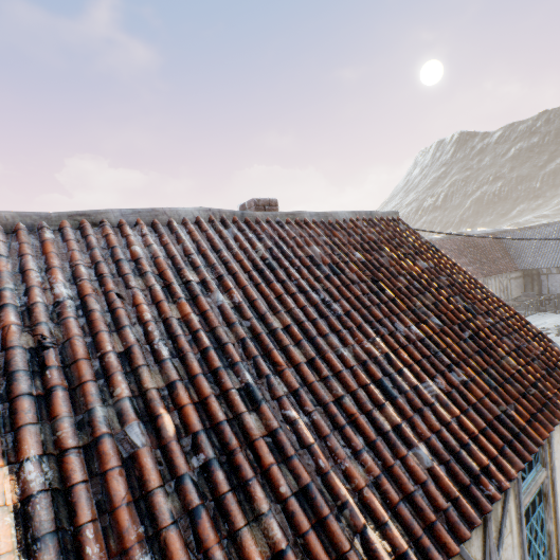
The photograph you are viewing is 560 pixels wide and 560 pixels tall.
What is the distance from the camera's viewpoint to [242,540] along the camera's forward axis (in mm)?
1944

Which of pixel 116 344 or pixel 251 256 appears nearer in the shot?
pixel 116 344

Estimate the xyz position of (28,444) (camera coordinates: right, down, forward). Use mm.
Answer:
(-1489, 974, 1984)

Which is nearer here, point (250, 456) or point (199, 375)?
point (250, 456)

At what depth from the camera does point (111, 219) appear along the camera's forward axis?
3886 millimetres

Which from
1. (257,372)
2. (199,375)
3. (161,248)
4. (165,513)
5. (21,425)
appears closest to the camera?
(165,513)

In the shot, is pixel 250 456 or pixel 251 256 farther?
pixel 251 256

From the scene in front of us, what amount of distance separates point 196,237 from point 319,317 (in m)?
1.76

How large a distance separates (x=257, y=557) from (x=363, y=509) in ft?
2.83

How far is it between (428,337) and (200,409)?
303 cm

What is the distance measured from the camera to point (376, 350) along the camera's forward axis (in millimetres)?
3731

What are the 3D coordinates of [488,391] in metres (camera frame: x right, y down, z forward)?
(2.38, 1.27, 3.77)

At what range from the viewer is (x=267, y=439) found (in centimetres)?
253

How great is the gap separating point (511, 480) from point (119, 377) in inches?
137

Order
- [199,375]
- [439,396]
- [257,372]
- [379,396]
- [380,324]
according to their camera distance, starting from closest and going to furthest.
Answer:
[199,375] < [257,372] < [379,396] < [439,396] < [380,324]

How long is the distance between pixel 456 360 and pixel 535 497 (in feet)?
5.37

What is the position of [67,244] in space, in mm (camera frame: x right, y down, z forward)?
(-2091, -346, 3394)

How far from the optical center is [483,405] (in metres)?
3.60

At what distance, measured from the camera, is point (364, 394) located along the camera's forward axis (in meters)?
3.18

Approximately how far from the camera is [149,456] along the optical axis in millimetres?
2144

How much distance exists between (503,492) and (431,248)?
434cm

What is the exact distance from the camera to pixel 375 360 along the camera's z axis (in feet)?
11.7

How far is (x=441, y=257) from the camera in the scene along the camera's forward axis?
630cm
